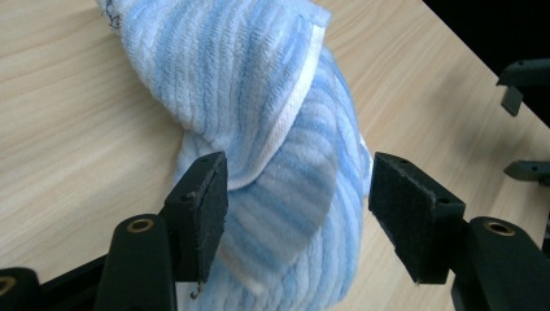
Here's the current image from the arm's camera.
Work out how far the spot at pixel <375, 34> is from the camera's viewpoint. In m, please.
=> 0.284 metres
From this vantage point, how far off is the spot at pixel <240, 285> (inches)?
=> 4.7 inches
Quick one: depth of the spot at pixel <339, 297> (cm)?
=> 14.9 centimetres
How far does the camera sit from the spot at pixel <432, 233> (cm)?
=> 7.0 centimetres
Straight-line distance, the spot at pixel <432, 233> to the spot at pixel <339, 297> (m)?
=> 0.096 metres
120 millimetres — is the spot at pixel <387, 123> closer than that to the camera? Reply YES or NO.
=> NO
